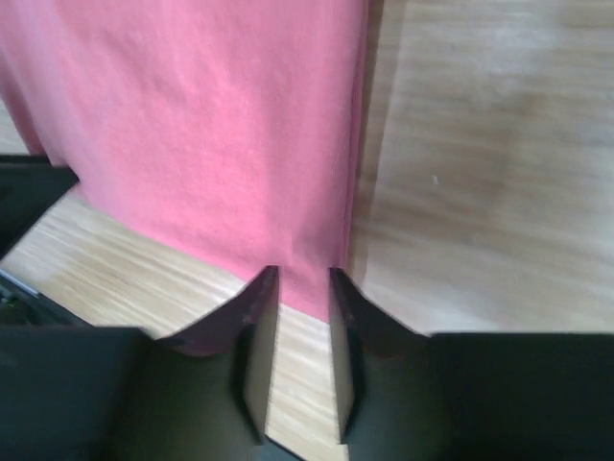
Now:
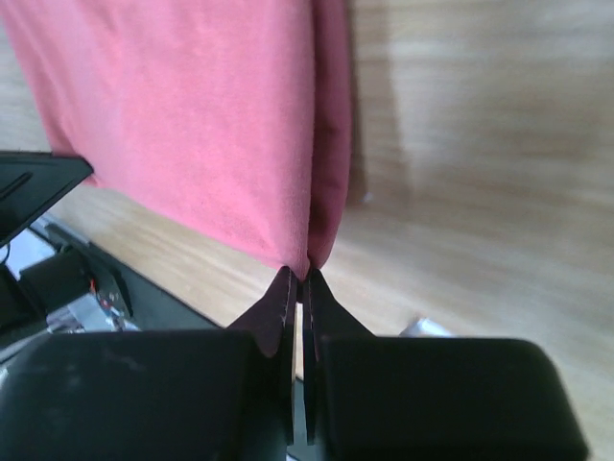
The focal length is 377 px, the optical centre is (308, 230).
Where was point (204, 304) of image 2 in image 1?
hidden
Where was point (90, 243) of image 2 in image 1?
[40, 294]
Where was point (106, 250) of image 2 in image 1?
[59, 304]
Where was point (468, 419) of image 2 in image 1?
on the gripper
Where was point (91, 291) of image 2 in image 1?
hidden
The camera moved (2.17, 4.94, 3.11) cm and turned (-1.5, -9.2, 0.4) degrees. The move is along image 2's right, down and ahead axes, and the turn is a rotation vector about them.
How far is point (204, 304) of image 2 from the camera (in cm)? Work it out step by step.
Match in image 1: hidden, so can't triangulate
Depth ≈ 30.2 cm
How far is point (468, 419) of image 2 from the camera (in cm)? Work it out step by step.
Match in image 1: it moves with the camera, so can't triangulate
Depth ≈ 3.0 cm
